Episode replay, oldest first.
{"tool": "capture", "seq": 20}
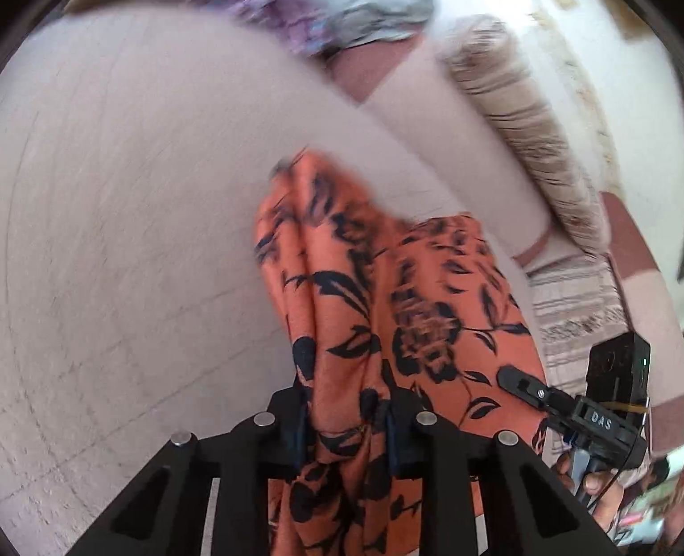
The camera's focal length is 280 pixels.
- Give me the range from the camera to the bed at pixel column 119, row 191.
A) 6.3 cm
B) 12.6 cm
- B
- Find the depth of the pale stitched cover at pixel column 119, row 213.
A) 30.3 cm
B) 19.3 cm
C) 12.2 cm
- C
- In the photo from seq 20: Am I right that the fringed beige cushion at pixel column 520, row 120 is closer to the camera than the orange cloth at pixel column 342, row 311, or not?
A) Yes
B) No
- B
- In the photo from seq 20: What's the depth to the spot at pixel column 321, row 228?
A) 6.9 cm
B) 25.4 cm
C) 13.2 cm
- C
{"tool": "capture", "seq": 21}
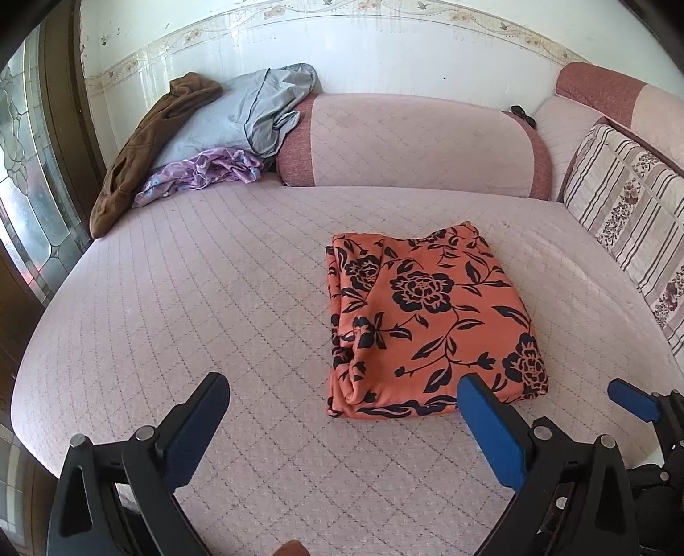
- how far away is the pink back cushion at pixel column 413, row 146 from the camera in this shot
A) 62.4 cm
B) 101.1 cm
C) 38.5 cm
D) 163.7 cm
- A
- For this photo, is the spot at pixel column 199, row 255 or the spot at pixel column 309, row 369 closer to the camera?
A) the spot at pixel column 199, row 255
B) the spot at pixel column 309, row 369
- B
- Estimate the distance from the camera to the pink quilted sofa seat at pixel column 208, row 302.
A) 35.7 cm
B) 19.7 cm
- A
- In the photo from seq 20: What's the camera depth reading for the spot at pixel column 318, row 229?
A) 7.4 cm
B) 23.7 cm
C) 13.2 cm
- C
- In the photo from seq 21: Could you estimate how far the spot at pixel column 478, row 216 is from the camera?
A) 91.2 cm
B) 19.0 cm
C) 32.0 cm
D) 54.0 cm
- D
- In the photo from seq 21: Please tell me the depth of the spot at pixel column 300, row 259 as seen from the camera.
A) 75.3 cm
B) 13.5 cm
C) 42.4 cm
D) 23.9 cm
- C
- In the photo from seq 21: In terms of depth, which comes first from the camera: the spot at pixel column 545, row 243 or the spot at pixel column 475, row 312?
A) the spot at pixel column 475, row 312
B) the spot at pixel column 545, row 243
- A
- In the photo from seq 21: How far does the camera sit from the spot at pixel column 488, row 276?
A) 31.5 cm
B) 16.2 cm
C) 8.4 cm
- A
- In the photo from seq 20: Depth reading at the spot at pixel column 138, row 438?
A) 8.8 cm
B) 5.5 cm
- A
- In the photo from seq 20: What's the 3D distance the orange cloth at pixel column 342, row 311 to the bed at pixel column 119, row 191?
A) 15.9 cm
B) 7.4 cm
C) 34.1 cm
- A
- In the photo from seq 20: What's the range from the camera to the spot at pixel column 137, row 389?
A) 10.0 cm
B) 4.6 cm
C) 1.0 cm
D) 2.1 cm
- A
